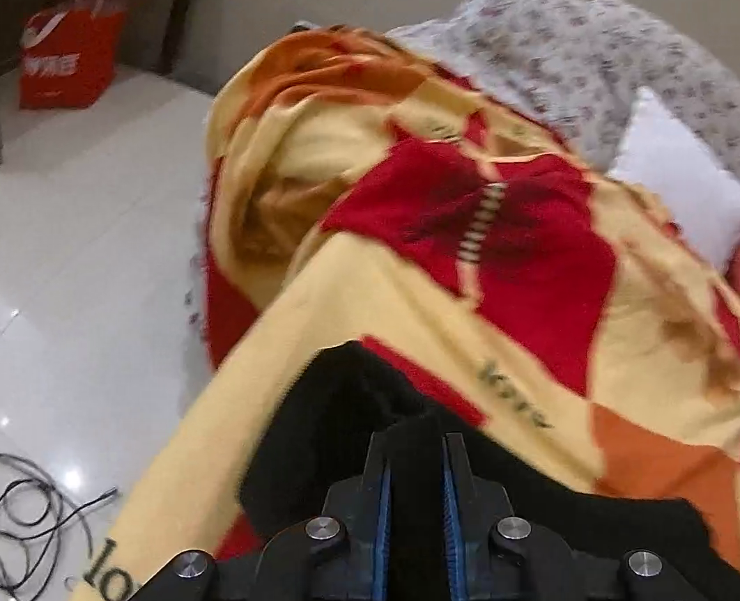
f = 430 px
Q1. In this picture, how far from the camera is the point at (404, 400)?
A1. roughly 19.0cm

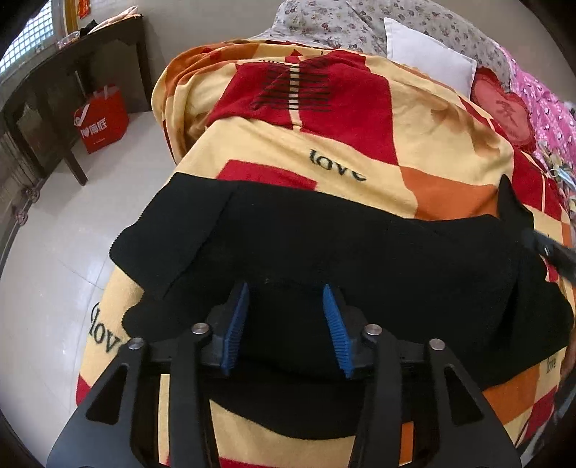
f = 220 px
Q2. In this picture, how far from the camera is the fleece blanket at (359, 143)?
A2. roughly 22.7cm

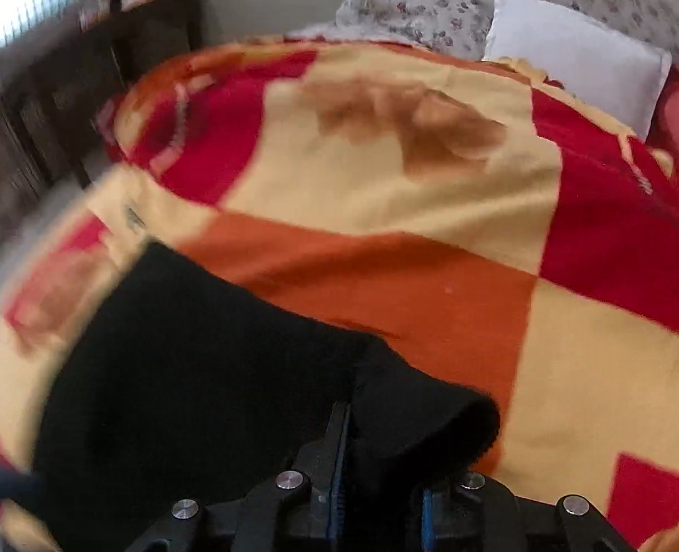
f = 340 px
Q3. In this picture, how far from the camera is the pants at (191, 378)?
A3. roughly 14.0cm

